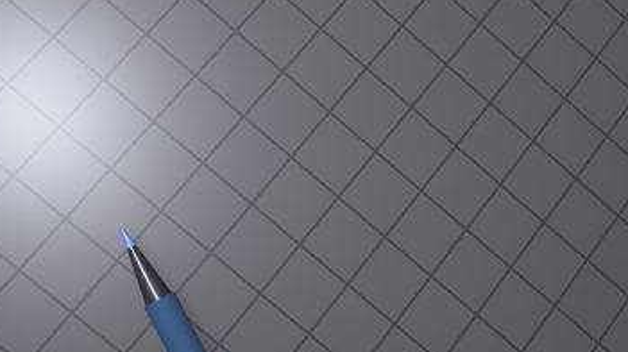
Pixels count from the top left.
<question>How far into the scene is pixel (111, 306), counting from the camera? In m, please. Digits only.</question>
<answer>0.291</answer>
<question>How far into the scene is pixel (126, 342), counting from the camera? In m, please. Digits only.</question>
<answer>0.290</answer>
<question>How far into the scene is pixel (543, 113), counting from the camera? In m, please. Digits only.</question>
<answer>0.352</answer>
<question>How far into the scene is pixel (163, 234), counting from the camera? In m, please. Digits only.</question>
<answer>0.301</answer>
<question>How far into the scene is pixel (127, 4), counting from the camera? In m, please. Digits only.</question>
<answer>0.316</answer>
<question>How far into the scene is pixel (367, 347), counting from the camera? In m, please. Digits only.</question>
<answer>0.312</answer>
